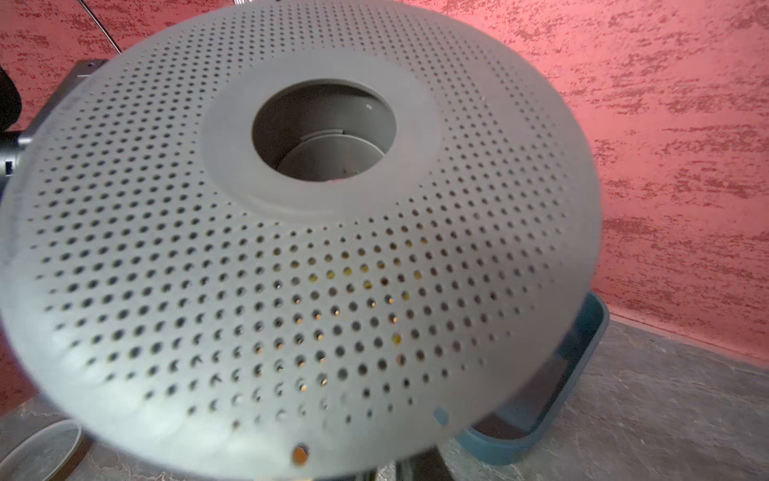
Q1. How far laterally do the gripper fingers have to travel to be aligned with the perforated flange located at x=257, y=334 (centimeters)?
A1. left 3 cm

